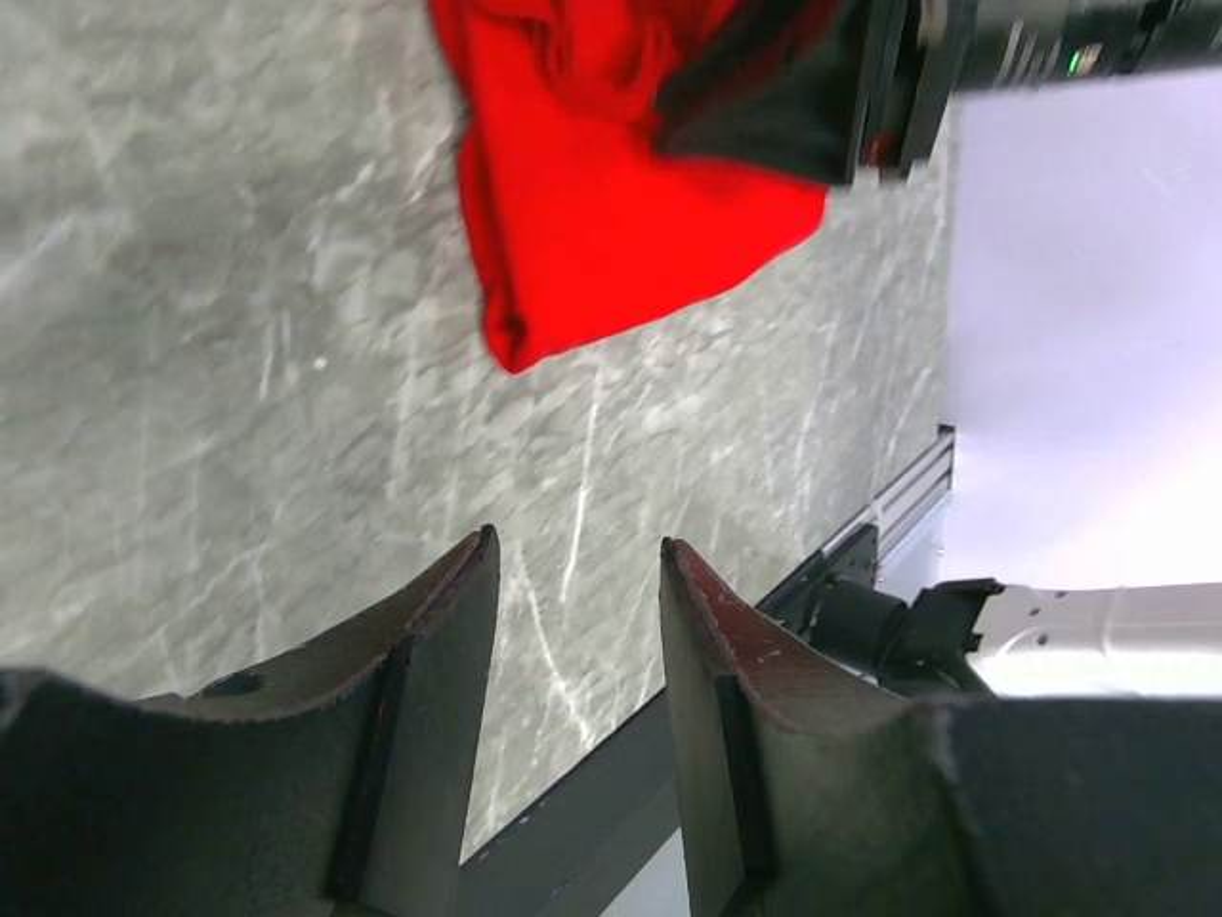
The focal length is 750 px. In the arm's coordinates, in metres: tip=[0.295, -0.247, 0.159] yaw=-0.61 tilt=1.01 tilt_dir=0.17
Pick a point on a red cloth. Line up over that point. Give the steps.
Red cloth: at (596, 234)
Spot straight below the gripper: (259, 441)
Gap right in the image: about 0.129 m
Gap up in the image: about 0.069 m
Image right, in the arm's axes = (cos(yaw), sin(yaw)) = (cos(-0.61), sin(-0.61)) = (0.820, -0.573)
Image up, in the arm's axes = (-sin(yaw), cos(yaw)) = (0.573, 0.820)
Move = gap right * image right + gap up * image up = 0.129 * (0.820, -0.573) + 0.069 * (0.573, 0.820) = (0.145, -0.017) m
New position = tip + move = (0.295, -0.247) + (0.145, -0.017) = (0.440, -0.264) m
Distance to move = sqrt(0.145^2 + (-0.017)^2) = 0.146 m
Lined up already (within 0.02 m)? 0.146 >= 0.02, so no
